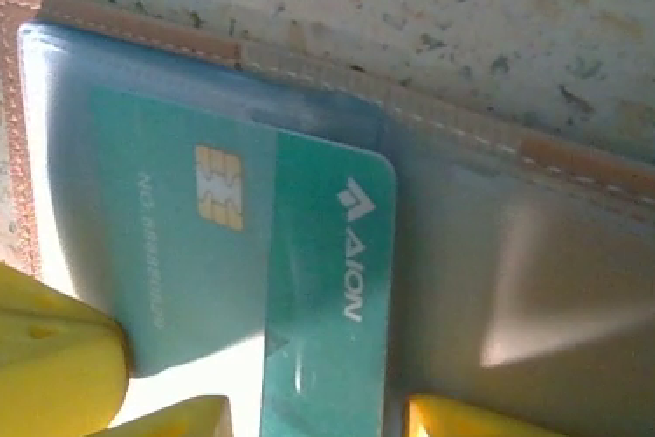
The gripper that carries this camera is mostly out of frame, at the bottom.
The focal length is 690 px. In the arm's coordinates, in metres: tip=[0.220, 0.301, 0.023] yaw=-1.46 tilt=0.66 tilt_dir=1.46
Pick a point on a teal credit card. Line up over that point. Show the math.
Teal credit card: pixel (247, 228)
Spot straight below the gripper: (327, 419)
Error right in the image ≈ -0.013 m
Error up in the image ≈ 0.026 m
Image right, in the arm's axes = (cos(yaw), sin(yaw)) = (cos(-1.46), sin(-1.46)) = (0.111, -0.994)
Image up, in the arm's axes = (-sin(yaw), cos(yaw)) = (0.994, 0.111)
Move = error right · image right + error up · image up = -0.013 · (0.111, -0.994) + 0.026 · (0.994, 0.111) = (0.024, 0.016) m
Target = tip + move = (0.220, 0.301) + (0.024, 0.016) = (0.244, 0.317) m
Length of the move = √(0.024² + 0.016²) = 0.029 m
Lined up to begin with (within 0.02 m)? 0.029 ≥ 0.02, so no
